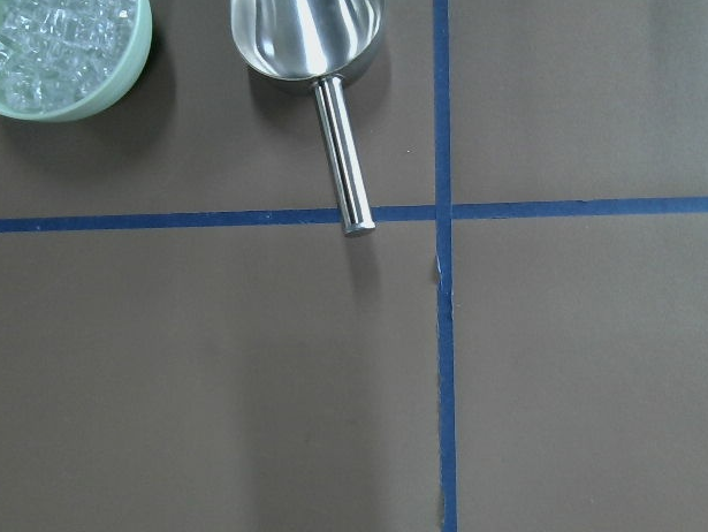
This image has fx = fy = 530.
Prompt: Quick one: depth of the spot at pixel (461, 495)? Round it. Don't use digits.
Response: Thirty-four centimetres

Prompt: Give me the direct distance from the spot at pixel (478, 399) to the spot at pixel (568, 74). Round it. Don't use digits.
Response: Twenty-two centimetres

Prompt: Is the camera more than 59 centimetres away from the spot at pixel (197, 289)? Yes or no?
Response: No

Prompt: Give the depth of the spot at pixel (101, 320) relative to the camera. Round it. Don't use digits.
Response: Thirty-seven centimetres

